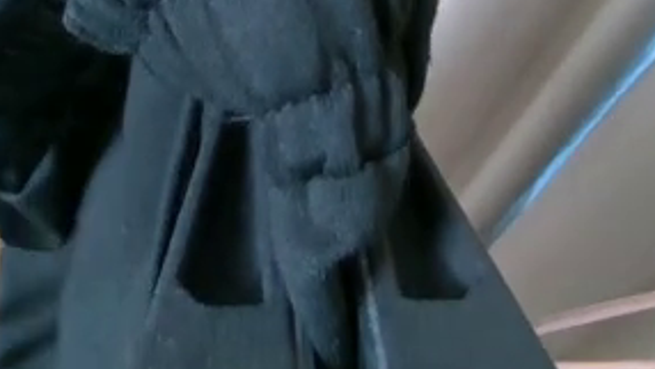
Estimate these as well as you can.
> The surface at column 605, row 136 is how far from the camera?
29.1 in
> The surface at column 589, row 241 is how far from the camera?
32.4 in
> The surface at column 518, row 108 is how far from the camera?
34.8 in
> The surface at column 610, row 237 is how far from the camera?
31.7 in
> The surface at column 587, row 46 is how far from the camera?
29.5 in
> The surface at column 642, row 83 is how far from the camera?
27.3 in
